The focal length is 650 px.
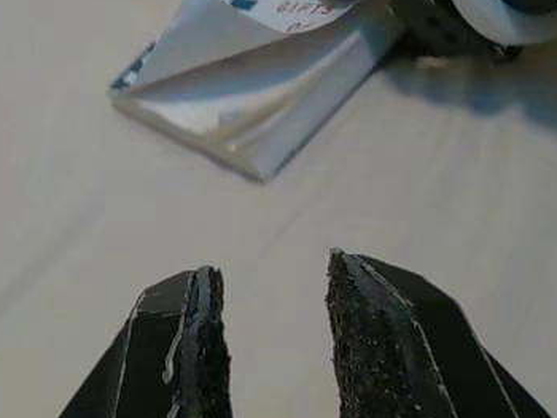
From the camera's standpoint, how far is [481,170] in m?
0.247

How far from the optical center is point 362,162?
0.267 metres

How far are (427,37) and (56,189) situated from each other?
0.189 m

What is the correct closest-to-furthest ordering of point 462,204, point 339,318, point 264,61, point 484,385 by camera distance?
point 484,385 → point 339,318 → point 462,204 → point 264,61

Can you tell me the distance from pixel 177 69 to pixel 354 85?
0.312 feet

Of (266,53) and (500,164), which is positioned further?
(266,53)

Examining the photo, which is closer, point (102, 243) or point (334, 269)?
point (334, 269)

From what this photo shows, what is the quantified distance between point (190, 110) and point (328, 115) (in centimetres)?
6.6

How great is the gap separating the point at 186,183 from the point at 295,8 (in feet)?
0.339

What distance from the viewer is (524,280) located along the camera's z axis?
0.215 metres

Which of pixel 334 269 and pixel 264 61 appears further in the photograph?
pixel 264 61

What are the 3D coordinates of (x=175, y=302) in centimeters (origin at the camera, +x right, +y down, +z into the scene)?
(-1.3, 1.2, 8.4)

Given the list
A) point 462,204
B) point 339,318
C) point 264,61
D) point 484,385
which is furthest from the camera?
point 264,61

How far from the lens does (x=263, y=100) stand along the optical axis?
0.947 ft

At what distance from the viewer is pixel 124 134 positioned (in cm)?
32.8

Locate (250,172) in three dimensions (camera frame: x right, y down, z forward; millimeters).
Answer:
(-12, -15, 276)

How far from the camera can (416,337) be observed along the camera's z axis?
75 mm

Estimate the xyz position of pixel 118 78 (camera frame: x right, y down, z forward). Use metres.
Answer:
(-0.088, -0.072, 0.355)

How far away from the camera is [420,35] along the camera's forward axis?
28.0cm

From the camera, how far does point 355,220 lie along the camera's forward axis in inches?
9.84

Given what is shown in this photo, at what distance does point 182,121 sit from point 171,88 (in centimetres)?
3.1

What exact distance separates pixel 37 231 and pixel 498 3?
0.222 m

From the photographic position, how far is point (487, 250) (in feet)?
0.742
